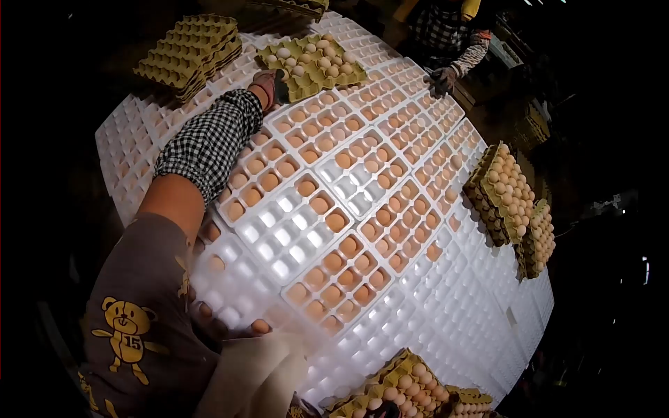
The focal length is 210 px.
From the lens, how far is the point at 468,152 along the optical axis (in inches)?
27.07

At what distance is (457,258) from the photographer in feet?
1.903

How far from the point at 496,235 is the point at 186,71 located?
1152 millimetres

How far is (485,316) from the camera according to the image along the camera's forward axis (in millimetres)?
567

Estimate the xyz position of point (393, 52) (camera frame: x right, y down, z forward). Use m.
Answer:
(0.278, -0.690, 0.725)

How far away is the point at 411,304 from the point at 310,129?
0.565 metres

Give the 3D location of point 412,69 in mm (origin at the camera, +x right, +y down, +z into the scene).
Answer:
(342, -582, 704)

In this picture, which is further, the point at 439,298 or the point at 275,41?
the point at 275,41

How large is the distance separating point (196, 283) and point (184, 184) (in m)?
0.363

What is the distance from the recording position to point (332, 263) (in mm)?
521

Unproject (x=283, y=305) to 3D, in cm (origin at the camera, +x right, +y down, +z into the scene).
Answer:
(-10.9, 22.3, 45.3)

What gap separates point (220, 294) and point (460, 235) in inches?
28.44

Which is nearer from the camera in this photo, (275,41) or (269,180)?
(269,180)

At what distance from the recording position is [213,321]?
416mm

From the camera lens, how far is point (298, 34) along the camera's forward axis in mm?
640

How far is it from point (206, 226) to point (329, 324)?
15.52 inches

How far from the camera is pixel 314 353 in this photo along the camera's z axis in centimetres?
44.1

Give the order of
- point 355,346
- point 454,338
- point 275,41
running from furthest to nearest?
point 275,41 > point 454,338 > point 355,346

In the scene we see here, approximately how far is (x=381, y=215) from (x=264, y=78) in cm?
44.0

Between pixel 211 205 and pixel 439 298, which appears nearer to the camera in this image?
pixel 211 205

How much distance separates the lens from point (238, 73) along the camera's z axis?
0.546m

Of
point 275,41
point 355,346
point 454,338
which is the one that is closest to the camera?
point 355,346

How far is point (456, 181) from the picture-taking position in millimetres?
635
